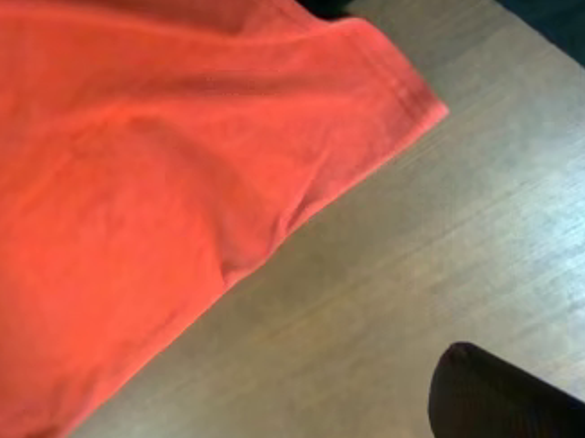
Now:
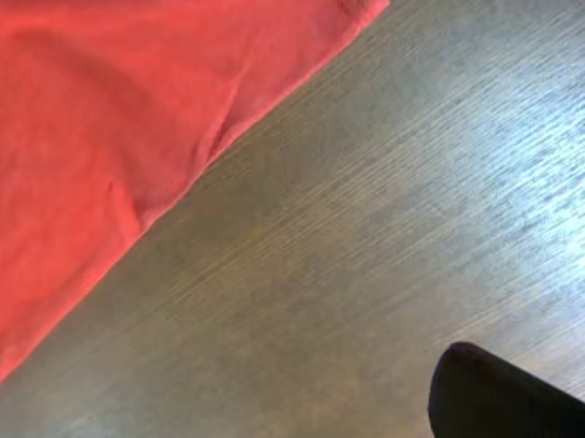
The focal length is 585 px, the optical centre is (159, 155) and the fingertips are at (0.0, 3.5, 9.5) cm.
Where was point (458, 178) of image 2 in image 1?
[509, 260]
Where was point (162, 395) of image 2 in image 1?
[233, 435]
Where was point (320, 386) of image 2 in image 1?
out of view
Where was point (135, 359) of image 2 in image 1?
[211, 401]
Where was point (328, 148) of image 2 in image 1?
[391, 228]
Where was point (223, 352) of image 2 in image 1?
[290, 400]
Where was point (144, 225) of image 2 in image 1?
[228, 283]
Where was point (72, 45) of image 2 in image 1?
[178, 131]
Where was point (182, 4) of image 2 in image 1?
[271, 103]
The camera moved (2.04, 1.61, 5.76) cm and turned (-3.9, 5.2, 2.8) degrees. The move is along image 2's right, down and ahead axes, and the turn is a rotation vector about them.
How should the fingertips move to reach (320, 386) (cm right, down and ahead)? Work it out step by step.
Same point in image 1: out of view, so can't triangulate
Depth by eye ≈ 32.7 cm
Right of the camera = (x - centre x) × depth / focal length = (320 - 159) × 32.7 / 585 = 9.0 cm
Down from the camera = (y - centre y) × depth / focal length = (386 - 155) × 32.7 / 585 = 12.9 cm
From the fingertips = (right, down, depth) - fingertips = (9.0, 12.9, 32.7) - (0.0, 3.5, 9.5) = (9.0, 9.4, 23.2) cm
Is that point where the fingertips would close? no
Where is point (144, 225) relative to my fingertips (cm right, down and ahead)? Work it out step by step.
Same point in image 1: (228, 283)
Lens distortion: small
With the camera's turn undone = (228, 283) rotated by (3.9, -5.2, -2.8) degrees = (179, 239)
Parallax in x = 179 - 144 = 35 px
Pixels from centre = 179 - 159 = 20 px
Depth = (focal length × move right - pixels from centre × move ahead) / parallax = (585 × 2.04 - 20 × 5.76) / 35 = (1193.4 - 115.2) / 35 = 1078.2 / 35 = 30.8 cm
Right of the camera = (x - centre x) × depth / focal length = (144 - 159) × 30.8 / 585 = -0.8 cm
Down from the camera = (y - centre y) × depth / focal length = (225 - 155) × 30.8 / 585 = 3.7 cm
From the fingertips = (right, down, depth) - fingertips = (-0.8, 3.7, 30.8) - (0.0, 3.5, 9.5) = (-0.8, 0.2, 21.3) cm
Is that point where the fingertips would close? no
